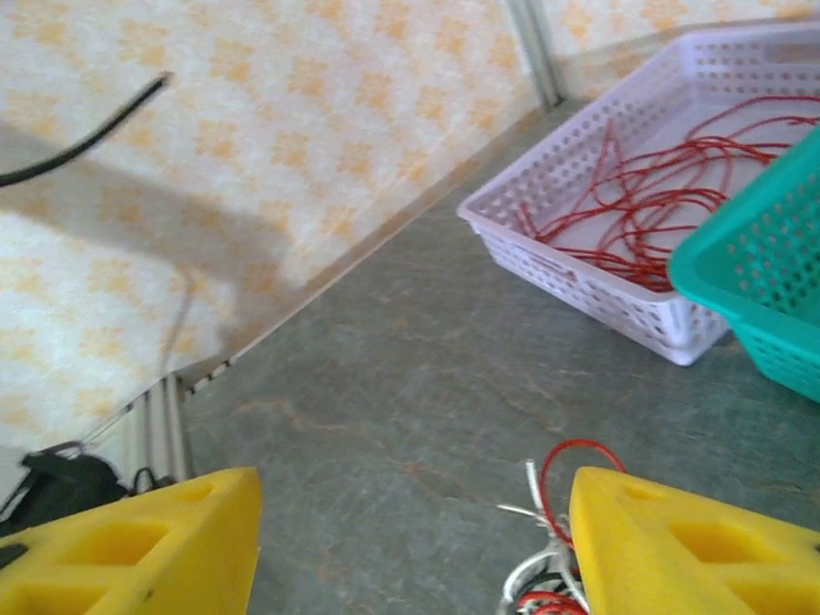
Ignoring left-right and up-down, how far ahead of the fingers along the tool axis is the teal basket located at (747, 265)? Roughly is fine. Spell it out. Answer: twenty-two centimetres
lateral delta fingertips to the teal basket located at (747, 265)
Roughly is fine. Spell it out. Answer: right: twenty-one centimetres
